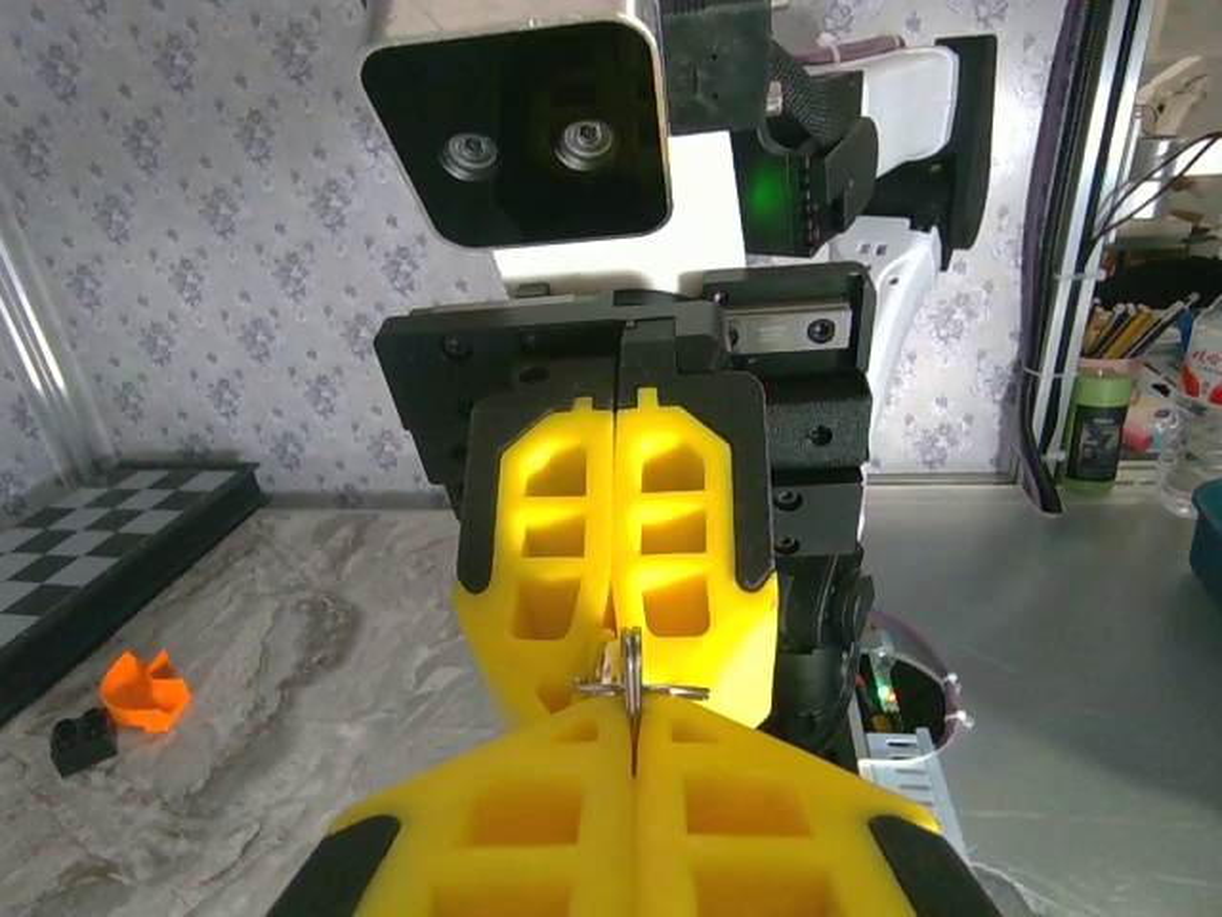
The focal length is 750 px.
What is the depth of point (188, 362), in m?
0.805
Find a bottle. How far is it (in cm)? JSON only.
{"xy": [1100, 390], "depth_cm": 66.5}
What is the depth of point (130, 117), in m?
0.695
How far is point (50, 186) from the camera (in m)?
0.732
